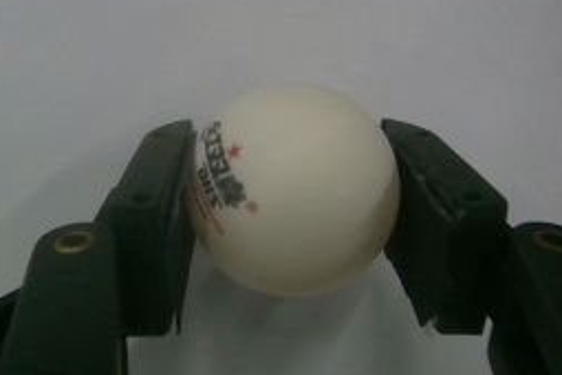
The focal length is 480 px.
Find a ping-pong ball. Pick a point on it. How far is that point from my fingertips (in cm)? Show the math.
Where the fingertips would meet: at (281, 162), depth ≈ 11.4 cm
Ping-pong ball: at (294, 188), depth ≈ 6.4 cm
Forward = object depth - fingertip depth = 6.4 - 11.4 = -5.0 cm
Right of the fingertips ≈ -0.2 cm
Down from the fingertips ≈ 0.0 cm
Total distance = √(forward² + right² + down²) = √((-5.0)² + (-0.2)² + 0.0²) = 5.0 cm
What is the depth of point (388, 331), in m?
0.111
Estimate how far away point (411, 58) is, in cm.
15.2
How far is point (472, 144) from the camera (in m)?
0.139
